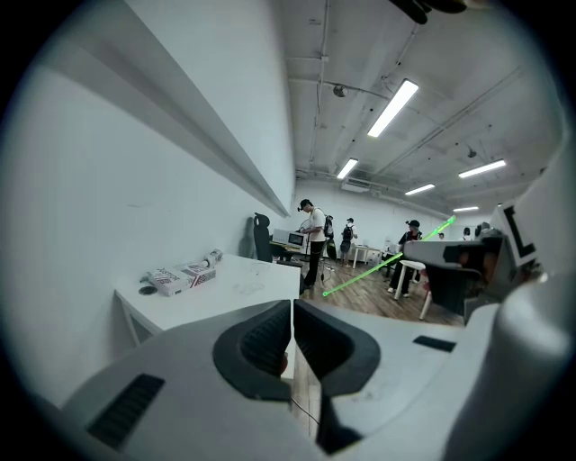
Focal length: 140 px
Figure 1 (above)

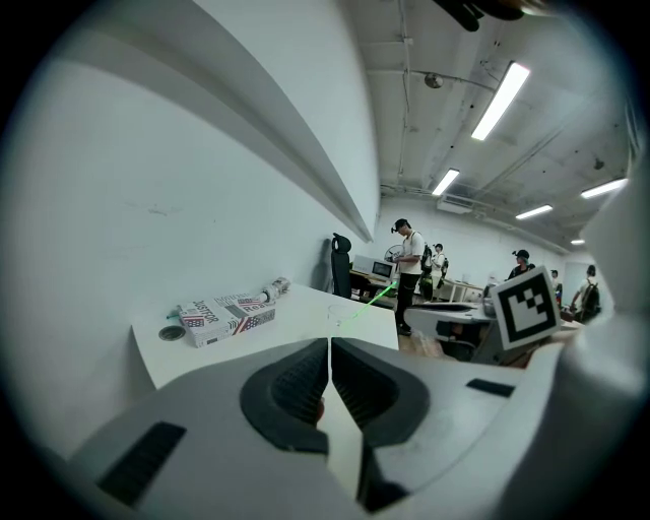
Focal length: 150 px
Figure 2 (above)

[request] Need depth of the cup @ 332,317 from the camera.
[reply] Roughly 58 cm.
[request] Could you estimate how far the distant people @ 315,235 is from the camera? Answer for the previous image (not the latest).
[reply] Approximately 235 cm.
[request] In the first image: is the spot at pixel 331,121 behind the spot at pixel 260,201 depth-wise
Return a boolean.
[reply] True
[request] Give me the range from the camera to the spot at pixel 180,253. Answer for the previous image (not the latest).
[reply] Looks like 58 cm.
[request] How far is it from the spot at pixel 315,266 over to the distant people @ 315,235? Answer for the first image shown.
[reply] Estimated: 57 cm.
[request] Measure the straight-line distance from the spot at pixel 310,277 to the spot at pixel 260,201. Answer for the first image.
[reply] Straight line: 160 cm.
